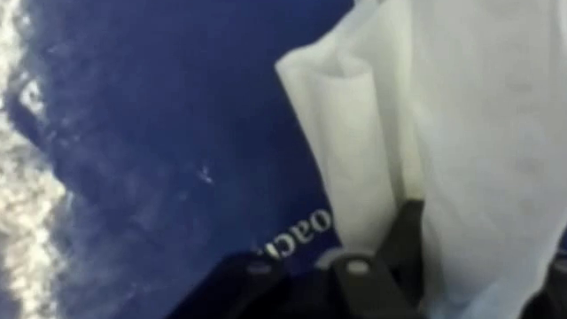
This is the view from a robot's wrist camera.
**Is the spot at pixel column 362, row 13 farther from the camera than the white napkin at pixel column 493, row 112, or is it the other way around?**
The spot at pixel column 362, row 13

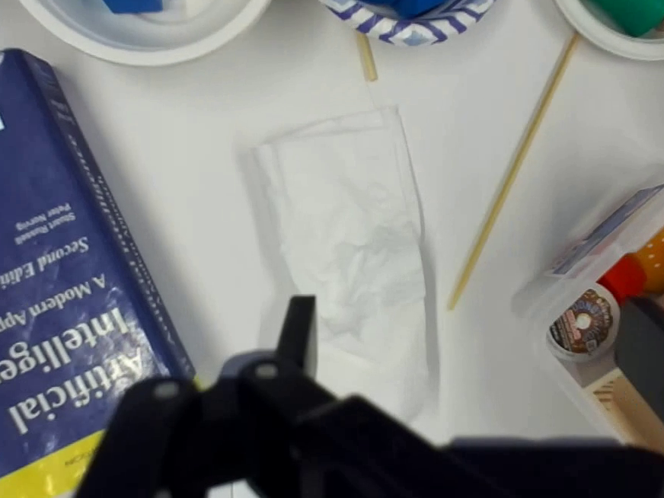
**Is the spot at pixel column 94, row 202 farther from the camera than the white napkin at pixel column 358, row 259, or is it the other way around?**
The white napkin at pixel column 358, row 259

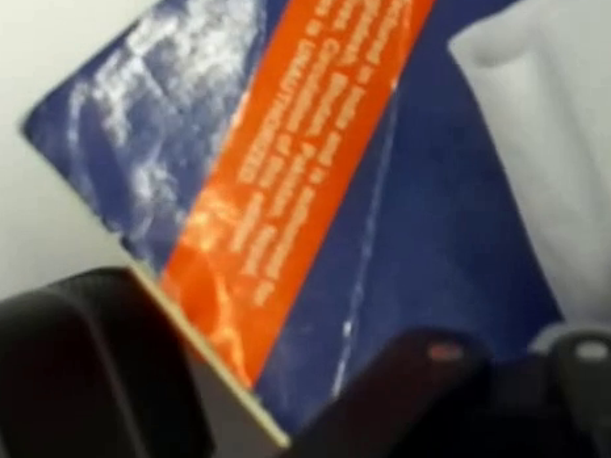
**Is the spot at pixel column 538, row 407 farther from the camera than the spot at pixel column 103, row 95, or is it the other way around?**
The spot at pixel column 103, row 95

